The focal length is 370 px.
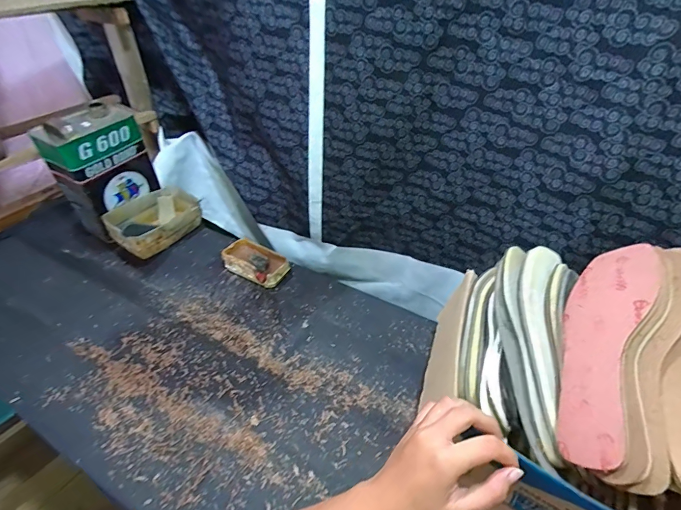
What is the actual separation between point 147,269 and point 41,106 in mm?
1023

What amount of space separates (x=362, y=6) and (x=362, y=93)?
13.4 centimetres

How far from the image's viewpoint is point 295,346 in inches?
25.75

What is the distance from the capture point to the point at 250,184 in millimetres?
935

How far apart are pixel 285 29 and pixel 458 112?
13.88 inches

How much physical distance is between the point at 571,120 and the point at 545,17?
0.155 meters

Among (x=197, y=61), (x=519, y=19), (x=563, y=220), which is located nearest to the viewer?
(x=519, y=19)

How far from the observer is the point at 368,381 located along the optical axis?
2.026 ft

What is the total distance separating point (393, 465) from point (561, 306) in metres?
0.272

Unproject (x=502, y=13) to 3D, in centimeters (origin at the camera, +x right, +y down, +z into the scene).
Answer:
(24.1, -36.1, 54.9)

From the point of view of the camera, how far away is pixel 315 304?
70.7 centimetres

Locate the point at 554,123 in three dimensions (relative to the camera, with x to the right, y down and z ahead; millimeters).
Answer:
(344, -211, 589)

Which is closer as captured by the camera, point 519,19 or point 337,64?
point 519,19

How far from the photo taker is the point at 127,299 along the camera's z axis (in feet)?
2.355

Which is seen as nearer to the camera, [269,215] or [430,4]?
[430,4]

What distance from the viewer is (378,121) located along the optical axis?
703mm

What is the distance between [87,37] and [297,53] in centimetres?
77.6

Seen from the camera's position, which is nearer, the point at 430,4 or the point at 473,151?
the point at 430,4

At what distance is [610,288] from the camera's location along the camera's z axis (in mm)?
398

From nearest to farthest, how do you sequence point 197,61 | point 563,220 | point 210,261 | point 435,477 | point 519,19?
point 435,477 → point 519,19 → point 563,220 → point 210,261 → point 197,61

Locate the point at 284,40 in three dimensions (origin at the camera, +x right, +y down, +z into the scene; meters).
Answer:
(-0.107, -0.405, 0.694)

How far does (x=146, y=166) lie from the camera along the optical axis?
0.844m

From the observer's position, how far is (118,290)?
2.445 feet
